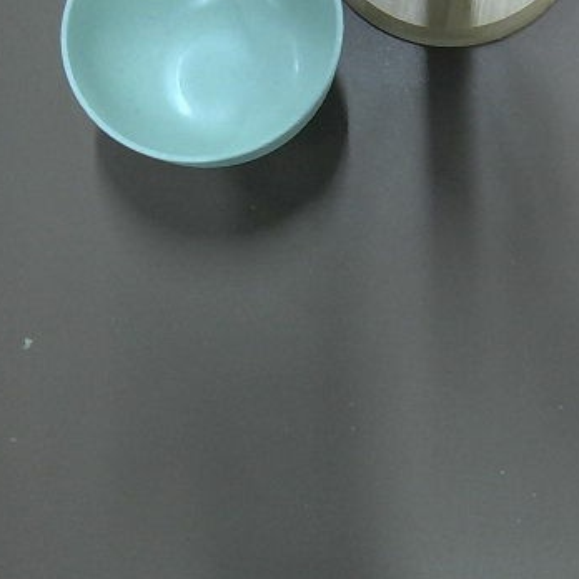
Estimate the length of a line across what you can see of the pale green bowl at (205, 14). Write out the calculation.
Physical span ≈ 13.3 cm
Edges: (62, 33), (341, 33)
Span in the image = 341 − 62 = 279 px
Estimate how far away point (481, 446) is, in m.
0.386
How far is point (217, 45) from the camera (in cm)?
41.3
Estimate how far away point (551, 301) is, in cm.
39.8
